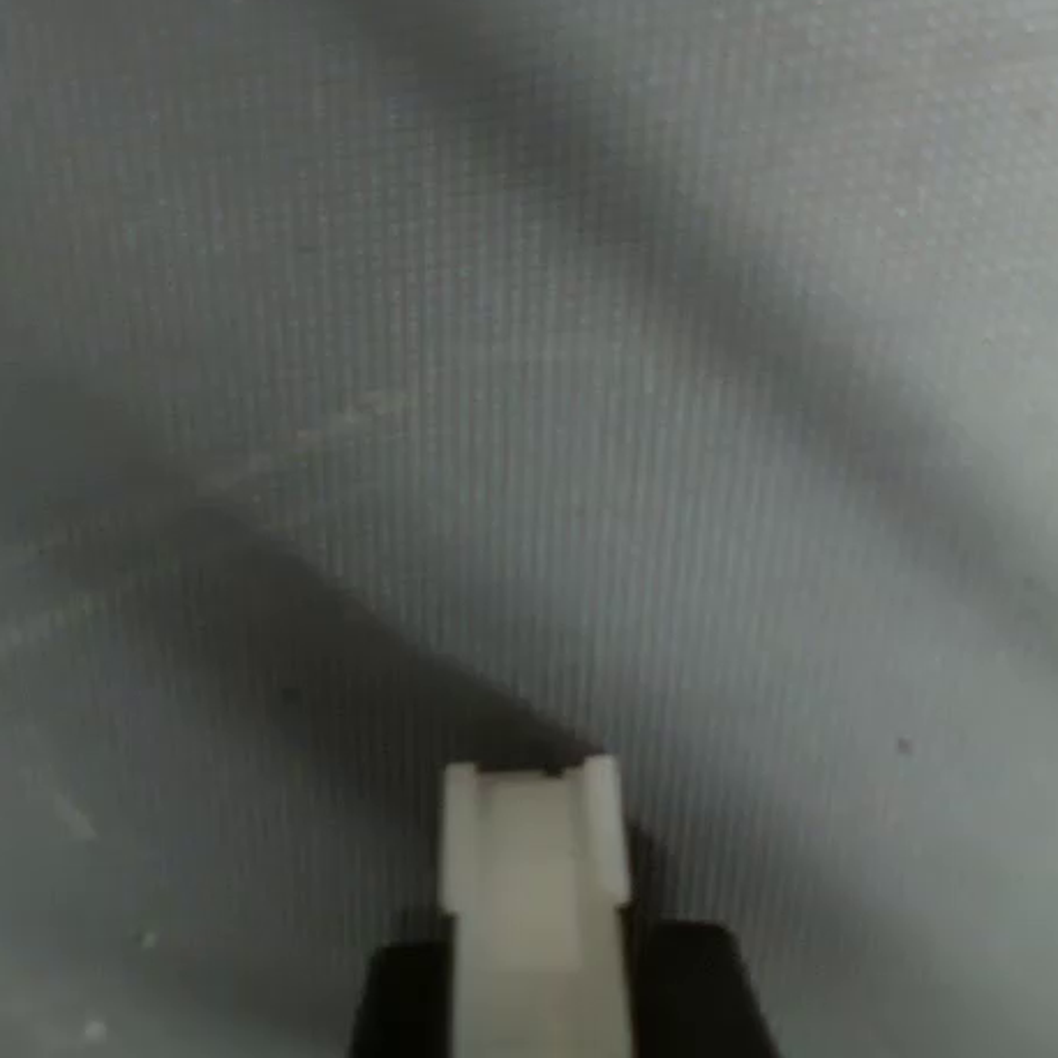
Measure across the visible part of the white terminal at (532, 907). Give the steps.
Real size ≈ 1.2 cm
Edge pixels: (447, 908), (622, 906)
Size in the image = √((622 - 447)² + (908 - 906)²) = 175 px
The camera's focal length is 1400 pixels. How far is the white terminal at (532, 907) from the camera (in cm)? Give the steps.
Depth = focal length · real size / size in the image = 1400 · 1.2 / 175 = 9.6 cm
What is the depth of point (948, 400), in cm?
8.9
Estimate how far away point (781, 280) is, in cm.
8.5
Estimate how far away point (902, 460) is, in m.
0.09
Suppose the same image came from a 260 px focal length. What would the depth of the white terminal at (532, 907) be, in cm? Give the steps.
Depth = focal length · real size / size in the image = 260 · 1.2 / 175 = 1.8 cm
